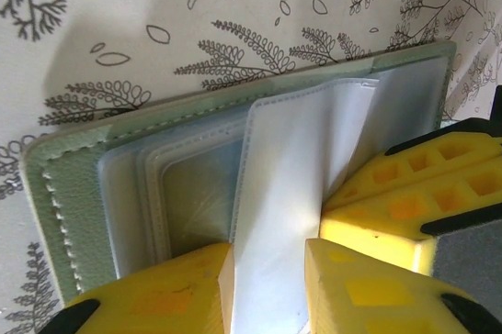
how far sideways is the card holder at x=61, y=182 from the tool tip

About 4.0 cm left, I think.

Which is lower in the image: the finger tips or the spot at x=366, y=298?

The spot at x=366, y=298 is lower in the image.

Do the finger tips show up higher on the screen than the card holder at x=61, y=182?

No.

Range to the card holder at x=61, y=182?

Roughly 6.8 cm.

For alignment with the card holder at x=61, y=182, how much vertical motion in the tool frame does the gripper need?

3.3 cm up relative to the gripper axis.

